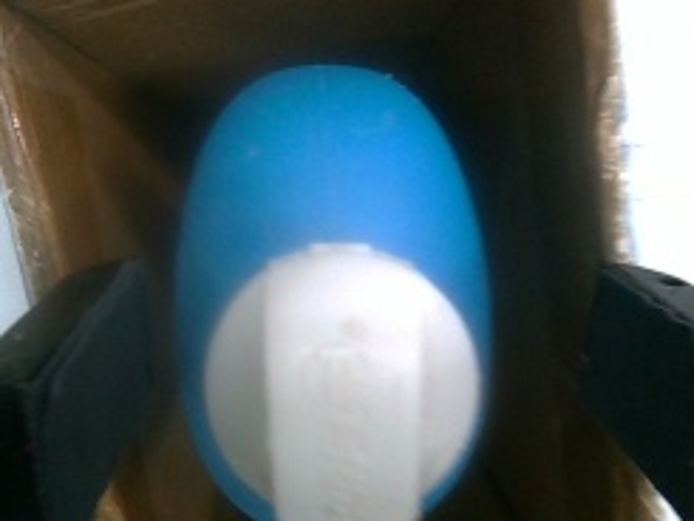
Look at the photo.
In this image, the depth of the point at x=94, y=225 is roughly 11.6 centimeters.
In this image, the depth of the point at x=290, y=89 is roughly 10.5 centimeters.
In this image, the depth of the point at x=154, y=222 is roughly 15.2 centimeters.
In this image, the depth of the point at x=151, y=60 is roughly 13.9 centimeters.
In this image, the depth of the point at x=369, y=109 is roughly 10.2 centimeters.
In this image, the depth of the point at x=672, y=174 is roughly 26.7 centimeters.
